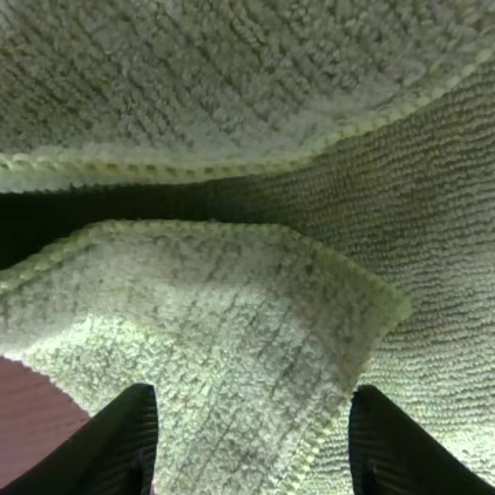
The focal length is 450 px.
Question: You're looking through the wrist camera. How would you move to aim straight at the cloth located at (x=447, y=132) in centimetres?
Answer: 4.0 centimeters to the right and 5.4 centimeters up.

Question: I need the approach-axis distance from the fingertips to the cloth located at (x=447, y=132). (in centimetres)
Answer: 1.7 centimeters.

